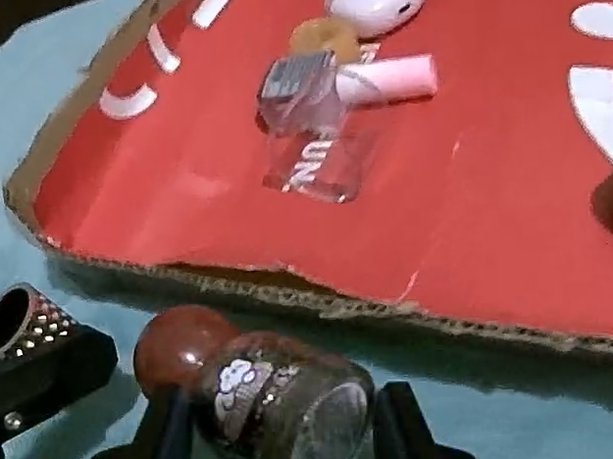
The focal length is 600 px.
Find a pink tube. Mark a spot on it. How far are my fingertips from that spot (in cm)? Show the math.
Where the fingertips would meet: pixel (285, 413), depth ~ 12.9 cm
Pink tube: pixel (395, 77), depth ~ 24.2 cm
Ahead = object depth - fingertip depth = 24.2 - 12.9 = 11.3 cm
Right of the fingertips ~ 4.7 cm
Down from the fingertips ~ -10.7 cm
Straight-line distance = sqrt(ahead**2 + right**2 + down**2) = sqrt(11.3**2 + 4.7**2 + (-10.7)**2) = 16.3 cm
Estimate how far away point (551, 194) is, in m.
0.191
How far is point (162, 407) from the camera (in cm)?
10.6
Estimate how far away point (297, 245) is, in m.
0.222
